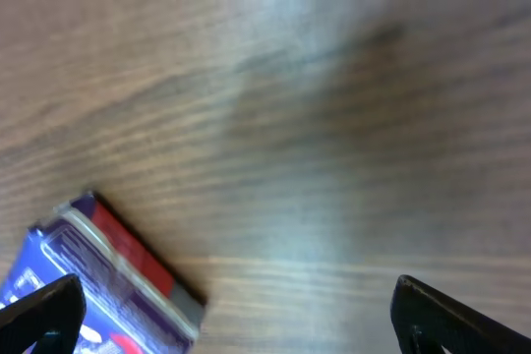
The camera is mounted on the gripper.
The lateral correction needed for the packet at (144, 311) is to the left.
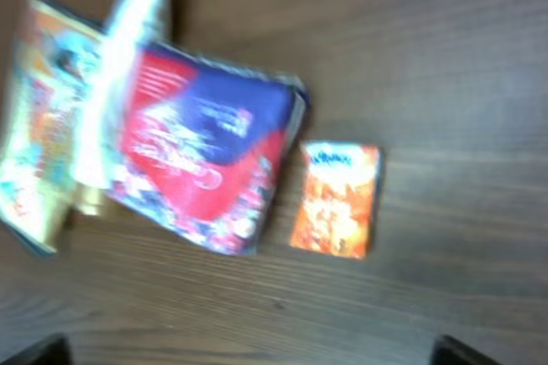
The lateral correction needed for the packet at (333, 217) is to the right.
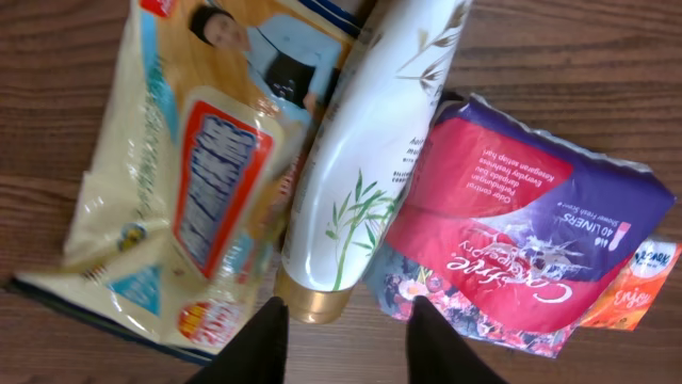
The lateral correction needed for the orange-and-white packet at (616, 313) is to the right.
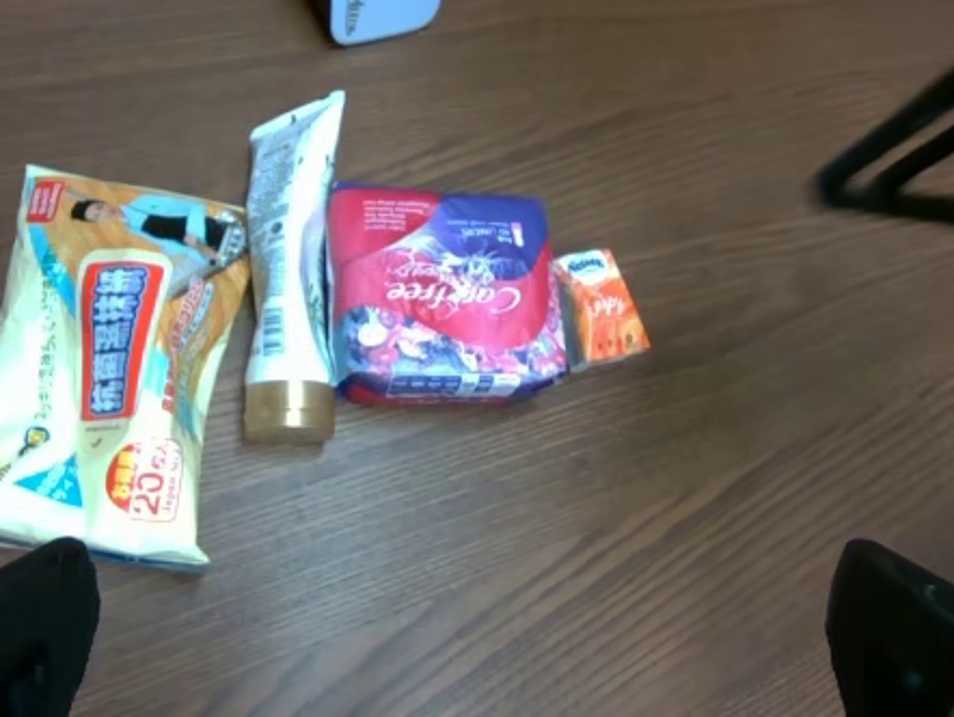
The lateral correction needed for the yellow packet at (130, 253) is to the left.
